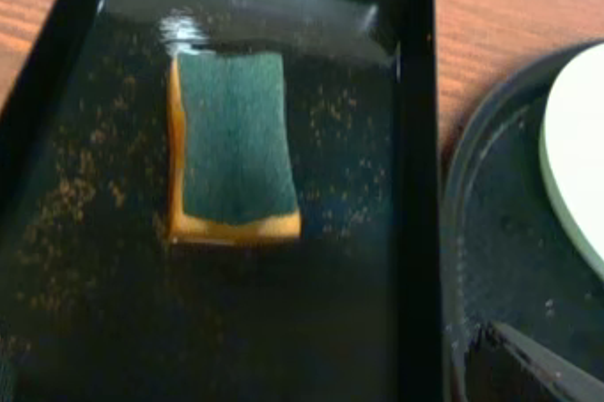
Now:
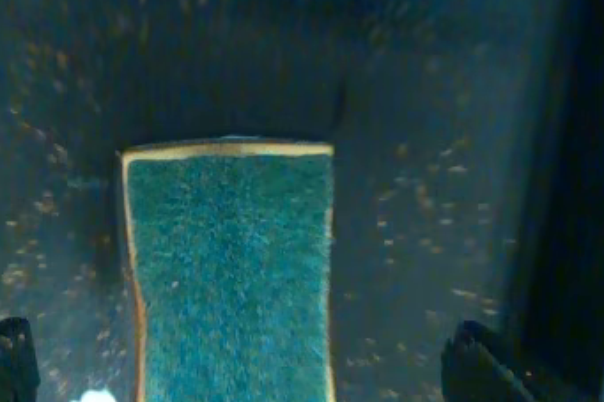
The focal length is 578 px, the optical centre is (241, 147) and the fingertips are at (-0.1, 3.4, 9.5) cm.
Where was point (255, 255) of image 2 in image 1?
[244, 95]
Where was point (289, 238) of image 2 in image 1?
[262, 85]
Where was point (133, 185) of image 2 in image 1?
[180, 61]
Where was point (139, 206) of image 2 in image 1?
[183, 66]
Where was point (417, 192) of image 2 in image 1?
[331, 110]
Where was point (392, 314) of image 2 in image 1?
[324, 168]
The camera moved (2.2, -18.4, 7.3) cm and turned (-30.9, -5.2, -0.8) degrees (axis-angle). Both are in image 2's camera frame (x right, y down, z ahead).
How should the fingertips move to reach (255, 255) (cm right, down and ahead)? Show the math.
In image 1: (244, 95)
Lens distortion: small
Without the rotation = (244, 95) rotated by (30.9, 5.2, 0.8) degrees = (308, -275)
Disparity in y = -275 − 255 = -530 px
Pixels from centre = -275 − 147 = -422 px
Depth = (focal length × move down − pixels from centre × move ahead) ÷ disparity = (578 × (-18.4) − (-422) × 7.3) ÷ (-530) = (-10635.2 − (-3080.6)) ÷ (-530) = -7554.6 ÷ (-530) = 14.3 cm
Right of the camera = (x − centre x) × depth ÷ focal length = (255 − 241) × 14.3 ÷ 578 = 0.3 cm
Down from the camera = (y − centre y) × depth ÷ focal length = (255 − 147) × 14.3 ÷ 578 = 2.7 cm
From the fingertips = (right, down, depth) − fingertips = (0.3, 2.7, 14.3) − (-0.1, 3.4, 9.5) = (0.4, -0.7, 4.8) cm
Would the fingertips close on that exact spot? no
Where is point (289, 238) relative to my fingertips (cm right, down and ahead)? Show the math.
In image 1: (262, 85)
Lens distortion: small
Without the rotation = (262, 85) rotated by (30.9, 5.2, 0.8) degrees = (332, -291)
Disparity in y = -291 − 238 = -529 px
Pixels from centre = -291 − 147 = -438 px
Depth = (focal length × move down − pixels from centre × move ahead) ÷ disparity = (578 × (-18.4) − (-438) × 7.3) ÷ (-529) = (-10635.2 − (-3197.4)) ÷ (-529) = -7437.8 ÷ (-529) = 14.1 cm
Right of the camera = (x − centre x) × depth ÷ focal length = (289 − 241) × 14.1 ÷ 578 = 1.2 cm
Down from the camera = (y − centre y) × depth ÷ focal length = (238 − 147) × 14.1 ÷ 578 = 2.2 cm
From the fingertips = (right, down, depth) − fingertips = (1.2, 2.2, 14.1) − (-0.1, 3.4, 9.5) = (1.3, -1.2, 4.6) cm
Would the fingertips close on that exact spot? no
